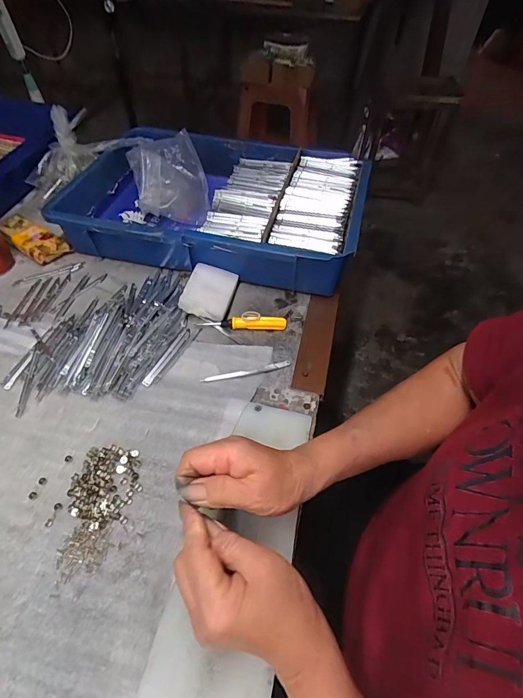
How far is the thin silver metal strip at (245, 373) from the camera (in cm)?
45.4
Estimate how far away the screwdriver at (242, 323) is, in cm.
49.7
